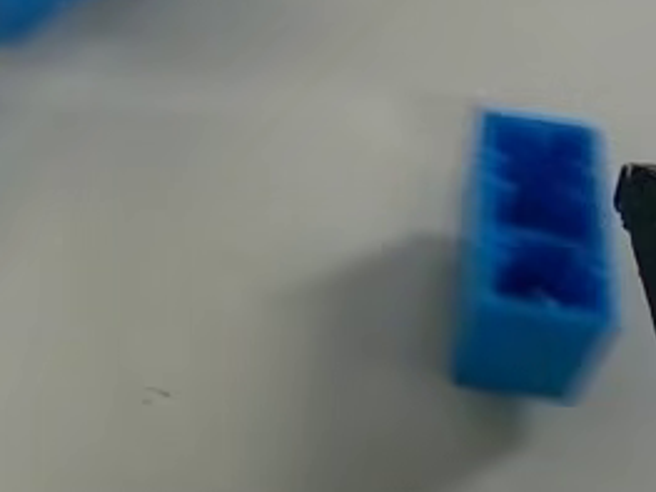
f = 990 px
1. Tell me the distance from the viewpoint to the spot at x=407, y=295. Tell me briefly.
I'd say 14.7 centimetres.
2. how far away is the spot at x=559, y=146 from the camera in this shot
Tell me briefly.
Close to 14.1 centimetres.
3. So how far away from us is the spot at x=170, y=116 in this picture? Tell me briefly.
About 16.7 centimetres from the camera.
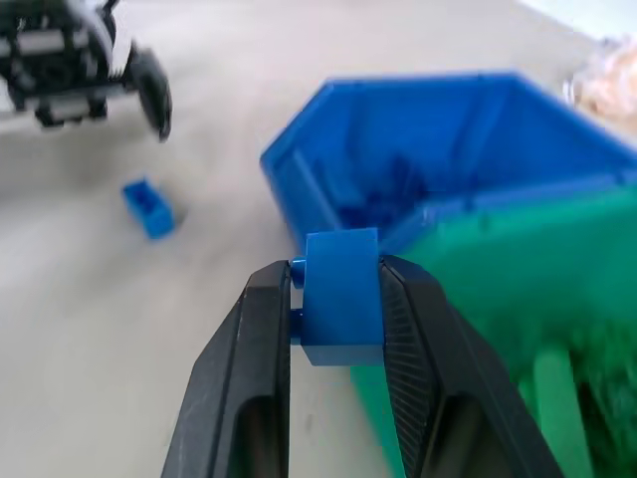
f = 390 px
4. Tell me the distance from the viewpoint to the spot at x=192, y=301. Tell me briefly.
I'd say 21.9 centimetres.
5. how far away is the spot at x=436, y=321 from the camera in this shot
Tell me briefly.
Close to 6.8 centimetres.
6. So how far away from us is the spot at x=238, y=343 in this picture? Tell me briefly.
About 6.6 centimetres from the camera.
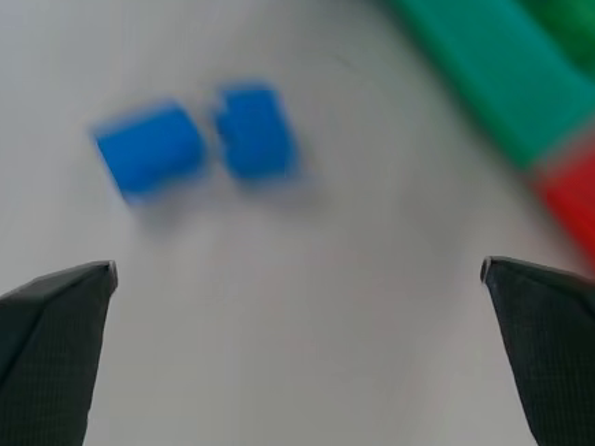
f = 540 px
7. Tell me the distance from the viewpoint to the spot at x=3, y=330. Tell me briefly.
I'd say 6.6 centimetres.
8. how far away is the spot at x=587, y=138 from the camera in this shot
Tell me briefly.
Close to 16.7 centimetres.
9. So how far away from us is the spot at x=502, y=138 in this picture? Tell me briefly.
About 18.9 centimetres from the camera.
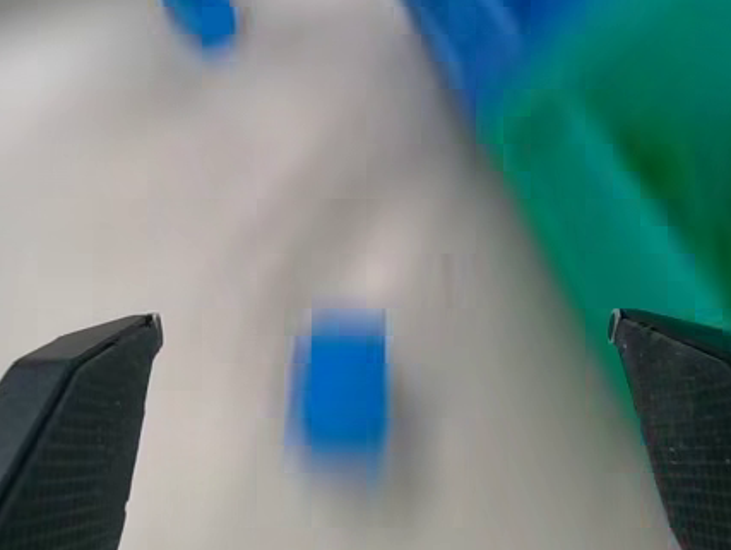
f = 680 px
10. Tell me the distance from the viewpoint to the spot at x=668, y=473. Tell me briefly.
I'd say 8.8 centimetres.
11. how far away is the spot at x=295, y=5 from the camera in this shot
Tell me briefly.
Close to 30.0 centimetres.
12. So how far away from us is the spot at x=332, y=429 in this picture? Tell me briefly.
About 16.9 centimetres from the camera.
